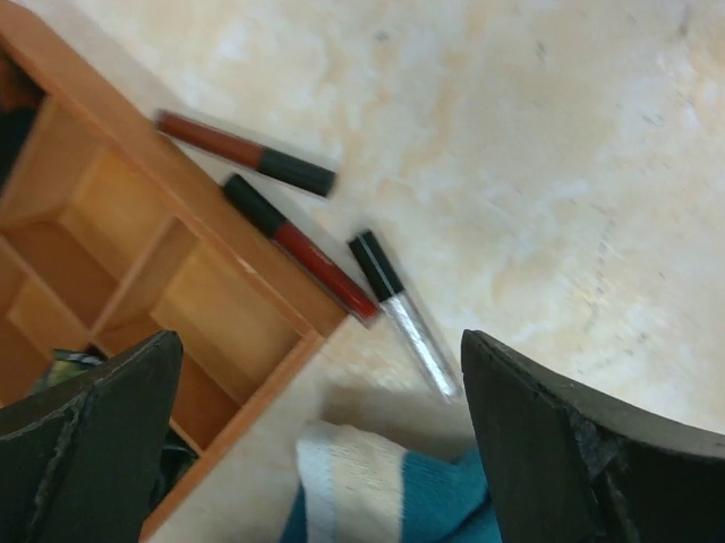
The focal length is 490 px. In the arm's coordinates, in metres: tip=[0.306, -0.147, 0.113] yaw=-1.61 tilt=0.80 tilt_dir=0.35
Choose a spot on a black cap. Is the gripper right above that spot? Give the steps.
Black cap: pixel (365, 248)
Spot straight below the gripper: (384, 287)
Error right in the picture ~ -0.010 m
Error up in the picture ~ 0.019 m
Picture right, in the arm's axes = (cos(yaw), sin(yaw)) = (cos(-1.61), sin(-1.61)) = (-0.039, -0.999)
Picture up, in the arm's axes = (-sin(yaw), cos(yaw)) = (0.999, -0.039)
Move = error right * picture right + error up * picture up = -0.010 * (-0.039, -0.999) + 0.019 * (0.999, -0.039) = (0.019, 0.009) m
New position = tip + move = (0.306, -0.147) + (0.019, 0.009) = (0.325, -0.138) m
Distance to move = sqrt(0.019**2 + 0.009**2) = 0.021 m
Lined up (within 0.02 m)? 0.021 >= 0.02, so no
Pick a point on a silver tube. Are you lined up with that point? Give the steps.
Silver tube: pixel (399, 306)
Spot straight below the gripper: (384, 287)
Error right in the picture ~ 0.006 m
Error up in the picture ~ -0.009 m
Picture right, in the arm's axes = (cos(yaw), sin(yaw)) = (cos(-1.61), sin(-1.61)) = (-0.039, -0.999)
Picture up, in the arm's axes = (-sin(yaw), cos(yaw)) = (0.999, -0.039)
Move = error right * picture right + error up * picture up = 0.006 * (-0.039, -0.999) + (-0.009) * (0.999, -0.039) = (-0.009, -0.006) m
New position = tip + move = (0.306, -0.147) + (-0.009, -0.006) = (0.297, -0.153) m
Distance to move = sqrt((-0.009)**2 + (-0.006)**2) = 0.011 m
Lined up (within 0.02 m)? 0.011 < 0.02, so yes
